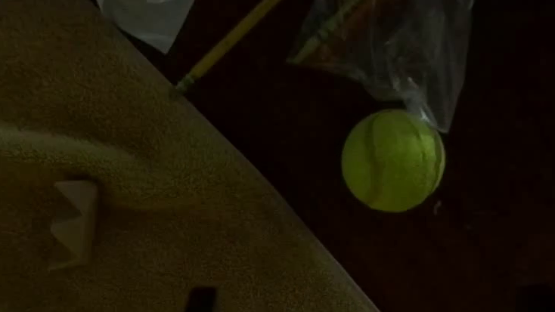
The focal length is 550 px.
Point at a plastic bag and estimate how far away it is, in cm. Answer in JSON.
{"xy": [397, 47], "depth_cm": 30.2}
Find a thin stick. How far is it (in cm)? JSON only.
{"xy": [246, 27], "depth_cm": 33.1}
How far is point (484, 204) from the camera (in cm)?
41.2
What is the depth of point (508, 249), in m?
0.431
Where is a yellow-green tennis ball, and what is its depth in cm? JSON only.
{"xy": [393, 159], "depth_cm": 32.2}
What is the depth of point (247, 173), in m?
0.353
